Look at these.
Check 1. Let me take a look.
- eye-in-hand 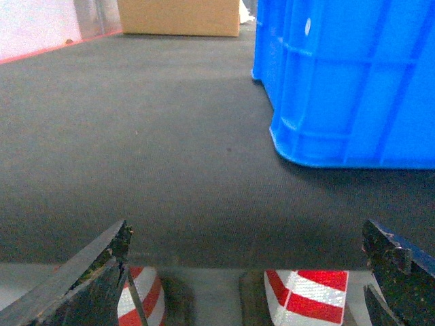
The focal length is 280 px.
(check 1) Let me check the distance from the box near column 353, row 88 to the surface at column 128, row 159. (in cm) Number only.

19.2

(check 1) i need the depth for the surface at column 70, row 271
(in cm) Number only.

7.2

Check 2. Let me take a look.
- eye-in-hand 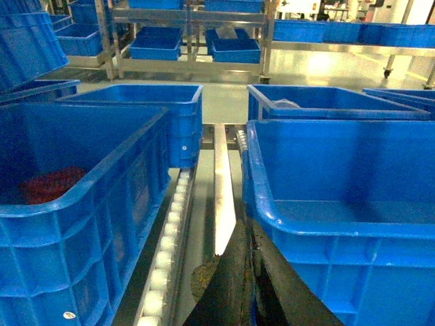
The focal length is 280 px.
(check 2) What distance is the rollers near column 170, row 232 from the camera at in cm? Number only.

46.0

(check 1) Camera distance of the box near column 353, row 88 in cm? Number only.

19.3

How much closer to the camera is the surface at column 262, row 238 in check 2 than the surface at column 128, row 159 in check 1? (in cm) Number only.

16.0

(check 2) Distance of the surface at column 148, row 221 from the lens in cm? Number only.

45.5

